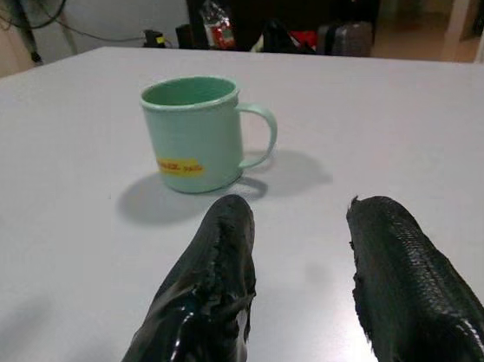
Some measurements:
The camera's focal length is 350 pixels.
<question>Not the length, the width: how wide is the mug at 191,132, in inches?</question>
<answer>Approximately 3.7in.</answer>
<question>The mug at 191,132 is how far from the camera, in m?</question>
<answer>It's roughly 0.259m from the lens.</answer>
